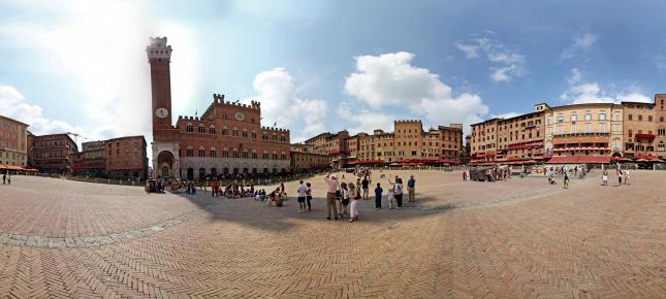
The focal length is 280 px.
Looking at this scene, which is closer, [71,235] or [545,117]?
[71,235]

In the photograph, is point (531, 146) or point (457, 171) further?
point (531, 146)

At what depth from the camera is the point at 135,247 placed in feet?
26.3

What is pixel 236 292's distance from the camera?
17.8 feet

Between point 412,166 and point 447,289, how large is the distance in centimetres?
6328

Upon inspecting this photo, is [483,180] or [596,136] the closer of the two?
[483,180]

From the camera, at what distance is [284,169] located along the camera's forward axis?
66.4 m

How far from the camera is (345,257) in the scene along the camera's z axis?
715cm

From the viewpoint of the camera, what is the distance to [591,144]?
57.8 metres

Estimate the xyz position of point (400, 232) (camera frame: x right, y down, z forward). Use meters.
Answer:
(2.24, 2.78, 9.43)

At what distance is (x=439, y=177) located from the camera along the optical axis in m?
41.5

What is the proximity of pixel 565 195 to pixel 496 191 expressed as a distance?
4.09 meters

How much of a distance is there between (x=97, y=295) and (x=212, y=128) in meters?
53.5

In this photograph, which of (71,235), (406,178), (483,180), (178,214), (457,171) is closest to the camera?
(71,235)

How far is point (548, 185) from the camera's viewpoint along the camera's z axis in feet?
84.0

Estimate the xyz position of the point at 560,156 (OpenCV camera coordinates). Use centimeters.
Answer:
(4713, 139, 5856)

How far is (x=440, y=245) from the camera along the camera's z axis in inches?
305

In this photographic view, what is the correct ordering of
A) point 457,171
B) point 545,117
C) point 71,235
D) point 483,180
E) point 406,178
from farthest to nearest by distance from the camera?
point 545,117 > point 457,171 > point 406,178 > point 483,180 > point 71,235

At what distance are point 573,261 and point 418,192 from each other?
16429 millimetres

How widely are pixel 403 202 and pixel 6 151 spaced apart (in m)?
86.0

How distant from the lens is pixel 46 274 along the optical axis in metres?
5.88

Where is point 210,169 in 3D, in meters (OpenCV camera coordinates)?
(-23.29, 3.82, 53.50)

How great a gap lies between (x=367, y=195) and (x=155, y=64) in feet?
162
